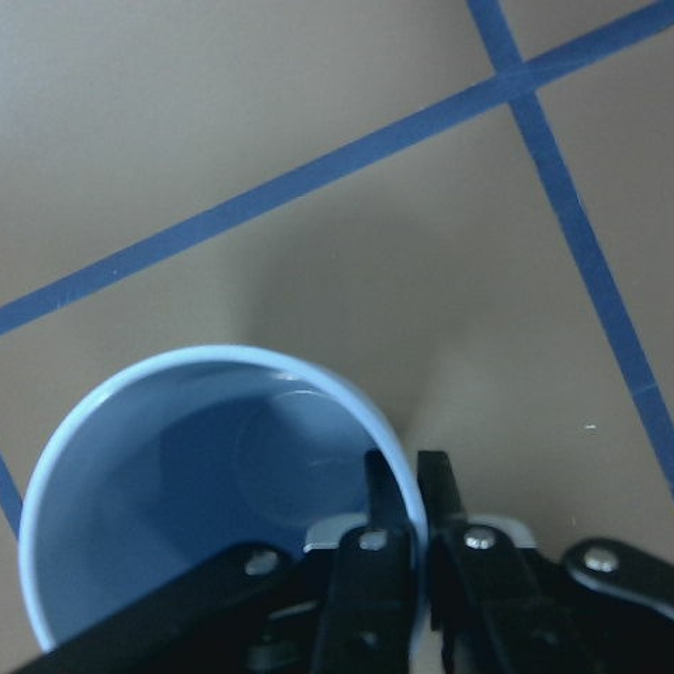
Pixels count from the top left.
Sighting down the gripper, is the cup within 5 centimetres of that line?
A: No
B: Yes
A
Let me know the depth of the cup.
A: 20.3 centimetres
B: 13.6 centimetres
A
